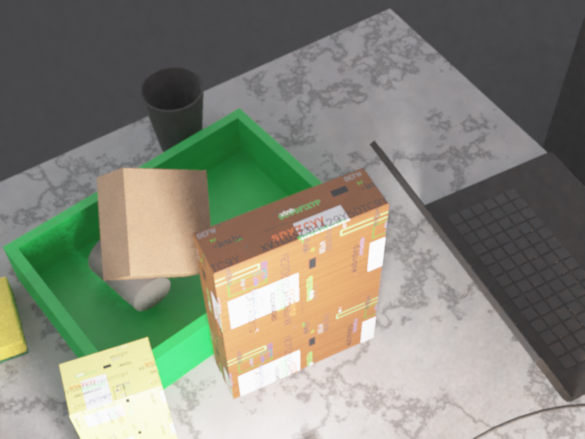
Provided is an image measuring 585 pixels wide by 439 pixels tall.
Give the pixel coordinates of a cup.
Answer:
[173, 96]

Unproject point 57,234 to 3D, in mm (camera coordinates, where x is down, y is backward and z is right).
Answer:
(20, -1144, -308)

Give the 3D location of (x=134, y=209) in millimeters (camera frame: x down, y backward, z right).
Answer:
(-11, -1009, -182)

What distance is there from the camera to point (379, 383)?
3.514ft

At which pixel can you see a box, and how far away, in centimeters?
(117,394), 88.7 centimeters

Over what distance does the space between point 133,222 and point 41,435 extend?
0.917 feet

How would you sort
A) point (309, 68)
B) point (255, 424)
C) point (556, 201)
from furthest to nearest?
point (309, 68)
point (556, 201)
point (255, 424)

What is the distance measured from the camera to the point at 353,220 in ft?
2.895

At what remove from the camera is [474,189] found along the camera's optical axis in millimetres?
1237

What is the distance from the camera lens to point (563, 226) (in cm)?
119.6

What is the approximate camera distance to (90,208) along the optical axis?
115.4cm

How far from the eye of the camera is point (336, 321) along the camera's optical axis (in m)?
1.030

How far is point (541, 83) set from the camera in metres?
2.421

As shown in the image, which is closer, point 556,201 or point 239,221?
point 239,221

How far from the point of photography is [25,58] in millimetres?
2511

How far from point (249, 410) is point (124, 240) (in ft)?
0.834

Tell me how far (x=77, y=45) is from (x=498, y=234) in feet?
5.614

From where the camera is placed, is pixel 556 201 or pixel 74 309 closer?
pixel 74 309

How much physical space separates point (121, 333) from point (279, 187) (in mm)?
310
